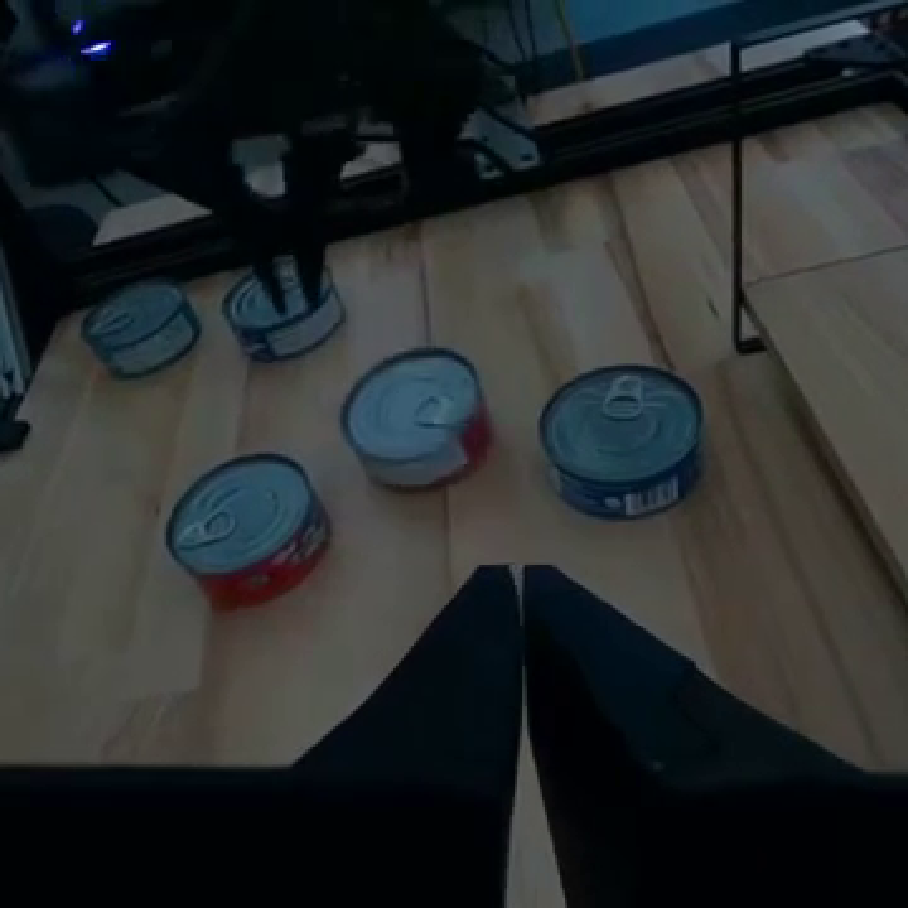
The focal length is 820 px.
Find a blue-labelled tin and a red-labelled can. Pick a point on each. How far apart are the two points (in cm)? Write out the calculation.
Blue-labelled tin: at (139, 329), depth ≈ 62.1 cm
Red-labelled can: at (245, 528), depth ≈ 44.5 cm
Gap across the image ≈ 18.3 cm
Depth gap = 62.1 − 44.5 = 17.6 cm
Distance = √(gap across the image² + depth gap²) = √(18.3² + 17.6²) = 25.4 cm
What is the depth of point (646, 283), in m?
0.556
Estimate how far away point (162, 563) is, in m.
0.486
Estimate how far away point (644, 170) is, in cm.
66.0
